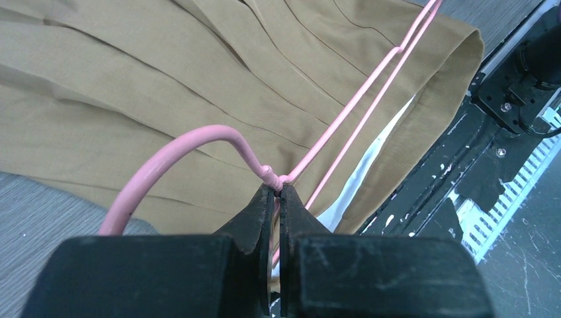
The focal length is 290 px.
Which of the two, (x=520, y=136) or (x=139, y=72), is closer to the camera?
(x=139, y=72)

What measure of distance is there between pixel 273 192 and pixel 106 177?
0.20 metres

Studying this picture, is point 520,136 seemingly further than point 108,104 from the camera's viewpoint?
Yes

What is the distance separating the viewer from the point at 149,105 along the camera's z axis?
0.26 metres

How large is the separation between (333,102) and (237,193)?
135 mm

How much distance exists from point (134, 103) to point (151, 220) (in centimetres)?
10.5

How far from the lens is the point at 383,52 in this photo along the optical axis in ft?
0.99

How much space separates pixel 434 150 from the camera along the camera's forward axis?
1.033 feet

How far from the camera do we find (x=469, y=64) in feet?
0.90

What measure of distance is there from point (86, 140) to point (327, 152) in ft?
0.74

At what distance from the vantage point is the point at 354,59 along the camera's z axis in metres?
0.31

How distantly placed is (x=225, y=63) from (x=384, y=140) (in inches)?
7.05

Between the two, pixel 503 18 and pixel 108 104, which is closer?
pixel 108 104

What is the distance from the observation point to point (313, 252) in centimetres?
3.7

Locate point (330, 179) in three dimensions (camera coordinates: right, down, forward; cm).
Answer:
(4.9, 1.7, 27.5)

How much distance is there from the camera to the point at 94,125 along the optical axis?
0.26m

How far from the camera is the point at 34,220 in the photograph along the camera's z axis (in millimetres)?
250

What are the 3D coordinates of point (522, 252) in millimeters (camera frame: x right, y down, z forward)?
(257, 96, 299)

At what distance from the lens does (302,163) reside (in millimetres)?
269

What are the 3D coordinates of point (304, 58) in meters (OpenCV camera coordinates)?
(0.027, -0.112, 0.313)

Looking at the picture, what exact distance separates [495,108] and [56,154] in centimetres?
46.4
